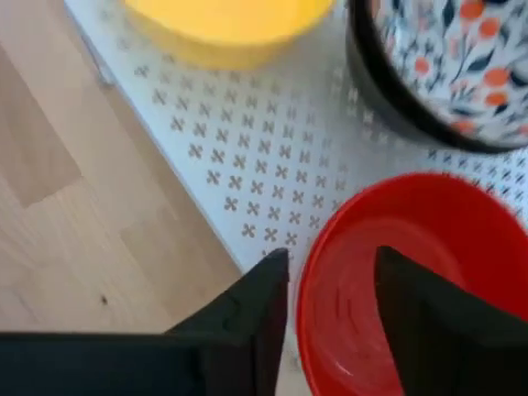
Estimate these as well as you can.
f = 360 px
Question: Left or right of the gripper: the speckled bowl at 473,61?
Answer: right

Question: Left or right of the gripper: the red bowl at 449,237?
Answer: right

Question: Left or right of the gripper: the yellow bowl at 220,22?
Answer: left

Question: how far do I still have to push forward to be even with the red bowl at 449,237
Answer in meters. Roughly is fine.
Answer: 0.07 meters

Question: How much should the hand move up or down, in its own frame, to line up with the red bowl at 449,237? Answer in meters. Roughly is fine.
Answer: down 0.03 meters

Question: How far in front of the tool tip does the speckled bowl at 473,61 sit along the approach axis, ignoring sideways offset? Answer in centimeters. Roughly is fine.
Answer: 12 centimeters

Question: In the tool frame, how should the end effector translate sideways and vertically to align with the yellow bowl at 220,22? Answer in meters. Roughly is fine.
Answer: left 0.04 meters; up 0.07 meters

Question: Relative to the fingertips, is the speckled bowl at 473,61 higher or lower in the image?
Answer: higher

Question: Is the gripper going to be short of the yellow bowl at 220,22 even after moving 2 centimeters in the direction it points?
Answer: yes

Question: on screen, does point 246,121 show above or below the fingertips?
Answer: above

